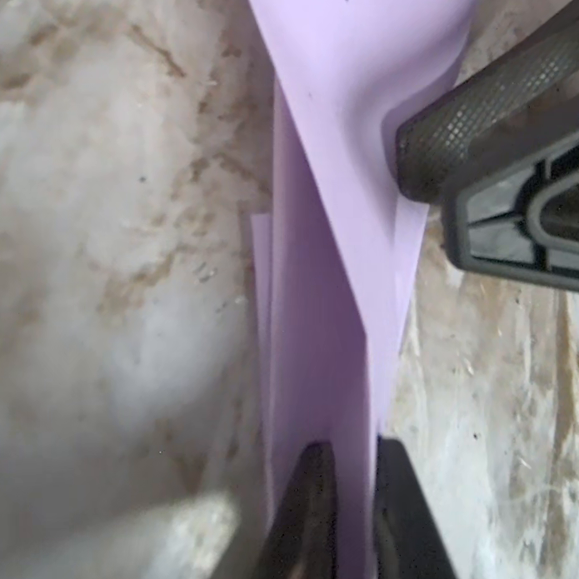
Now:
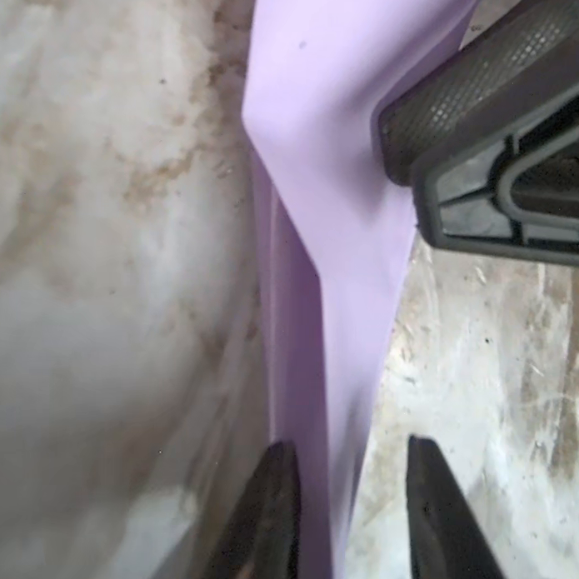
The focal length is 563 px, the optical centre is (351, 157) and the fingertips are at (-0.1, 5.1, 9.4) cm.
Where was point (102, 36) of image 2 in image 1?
[78, 132]
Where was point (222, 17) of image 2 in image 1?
[207, 108]
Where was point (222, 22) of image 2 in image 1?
[207, 113]
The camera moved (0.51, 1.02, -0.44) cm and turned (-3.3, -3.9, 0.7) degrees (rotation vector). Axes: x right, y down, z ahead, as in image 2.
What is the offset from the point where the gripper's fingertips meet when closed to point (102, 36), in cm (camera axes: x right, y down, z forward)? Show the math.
Same point in image 1: (78, 132)
Lens distortion: small, but non-square pixels can throw off triangulation
Depth by eye: about 8.9 cm
Right of the camera = (x - centre x) * depth / focal length = (102 - 351) * 8.9 / 563 = -3.9 cm
Down from the camera = (y - centre y) * depth / focal length = (36 - 157) * 8.9 / 563 = -1.9 cm
From the fingertips = (right, down, depth) - fingertips = (-3.9, -1.9, 8.9) - (-0.1, 5.1, 9.4) = (-3.8, -7.0, -0.5) cm
Between the fingers? no
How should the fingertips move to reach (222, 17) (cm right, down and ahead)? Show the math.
Same point in image 1: (207, 108)
Lens distortion: small, but non-square pixels can throw off triangulation
Depth by eye: about 10.1 cm
Right of the camera: about -2.3 cm
Down from the camera: about -2.3 cm
From the fingertips = (right, down, depth) - fingertips = (-2.3, -2.3, 10.1) - (-0.1, 5.1, 9.4) = (-2.2, -7.4, 0.7) cm
Between the fingers? no
